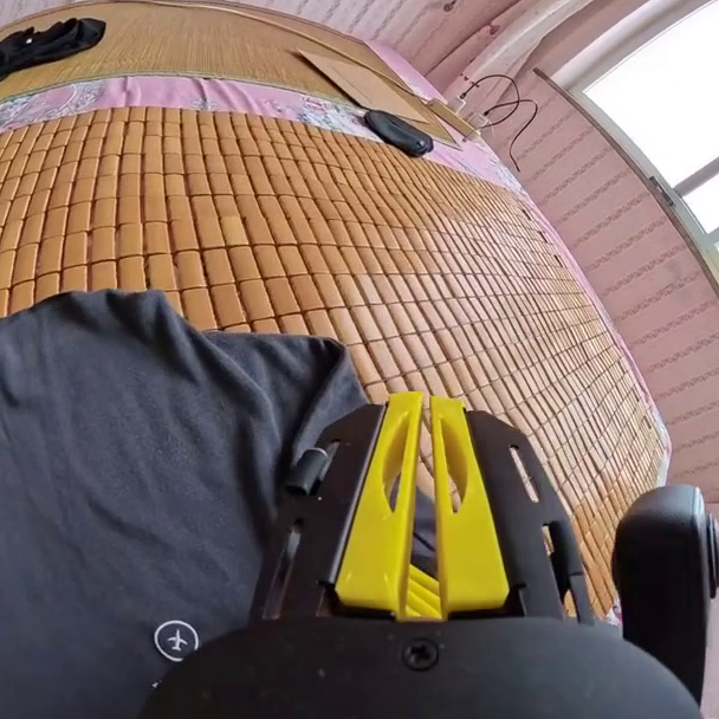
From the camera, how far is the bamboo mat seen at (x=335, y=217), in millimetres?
Roughly 423 millimetres.
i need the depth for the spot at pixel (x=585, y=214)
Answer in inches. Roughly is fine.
54 inches, roughly.
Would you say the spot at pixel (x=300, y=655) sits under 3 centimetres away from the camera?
no
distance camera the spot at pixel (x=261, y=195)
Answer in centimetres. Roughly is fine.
The spot at pixel (x=261, y=195) sits about 38 centimetres away.
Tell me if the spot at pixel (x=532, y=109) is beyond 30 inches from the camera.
yes
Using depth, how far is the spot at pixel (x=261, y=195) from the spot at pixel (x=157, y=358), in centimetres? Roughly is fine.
Straight line: 24 centimetres.
